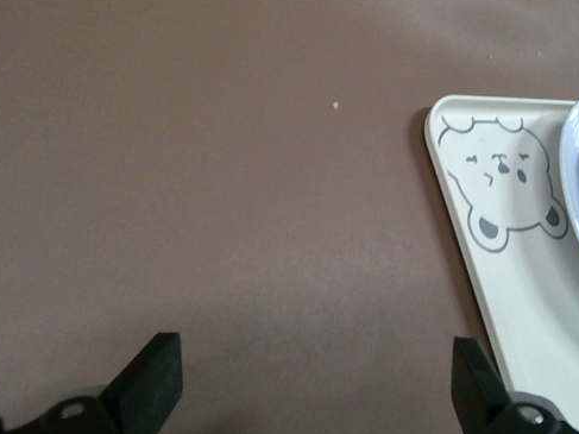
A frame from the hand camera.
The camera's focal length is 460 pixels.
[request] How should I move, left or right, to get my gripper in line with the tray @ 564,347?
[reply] right
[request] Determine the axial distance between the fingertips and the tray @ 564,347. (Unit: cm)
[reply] ~13 centimetres
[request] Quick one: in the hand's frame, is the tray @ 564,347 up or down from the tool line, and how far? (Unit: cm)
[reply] 5 centimetres down
